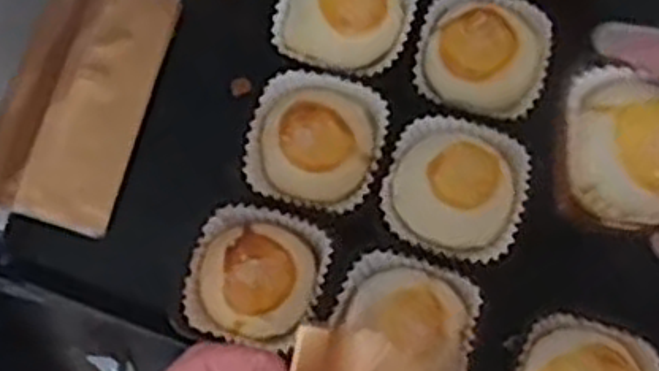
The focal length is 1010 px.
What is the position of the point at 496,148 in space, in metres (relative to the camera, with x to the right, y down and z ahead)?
(0.084, -0.019, 0.508)

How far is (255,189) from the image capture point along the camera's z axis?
51.9 centimetres

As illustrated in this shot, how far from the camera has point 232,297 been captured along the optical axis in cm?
48.5

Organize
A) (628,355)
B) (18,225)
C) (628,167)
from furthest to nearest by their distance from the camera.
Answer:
1. (18,225)
2. (628,355)
3. (628,167)

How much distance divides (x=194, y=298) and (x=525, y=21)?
0.730 ft

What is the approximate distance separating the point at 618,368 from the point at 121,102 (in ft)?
0.955

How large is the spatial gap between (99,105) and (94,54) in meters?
0.028

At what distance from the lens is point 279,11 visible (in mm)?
535

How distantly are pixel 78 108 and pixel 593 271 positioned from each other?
0.922ft

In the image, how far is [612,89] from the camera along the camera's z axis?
0.397 metres

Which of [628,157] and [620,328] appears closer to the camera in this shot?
[628,157]

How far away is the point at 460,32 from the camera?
516mm

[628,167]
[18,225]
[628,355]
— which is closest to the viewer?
[628,167]

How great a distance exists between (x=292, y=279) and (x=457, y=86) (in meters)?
0.133

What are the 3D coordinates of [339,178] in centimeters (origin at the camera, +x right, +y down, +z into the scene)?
(0.5, -0.4, 50.5)

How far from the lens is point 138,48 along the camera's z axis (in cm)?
55.5

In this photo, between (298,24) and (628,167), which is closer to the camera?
(628,167)

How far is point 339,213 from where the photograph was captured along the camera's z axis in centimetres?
50.6

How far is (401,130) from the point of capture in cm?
52.2

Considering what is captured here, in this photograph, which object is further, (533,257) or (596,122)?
(533,257)

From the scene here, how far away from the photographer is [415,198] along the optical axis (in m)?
0.506

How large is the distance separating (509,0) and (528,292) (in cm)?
15.3

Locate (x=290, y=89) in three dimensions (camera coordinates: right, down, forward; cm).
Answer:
(-2.0, -4.9, 52.2)
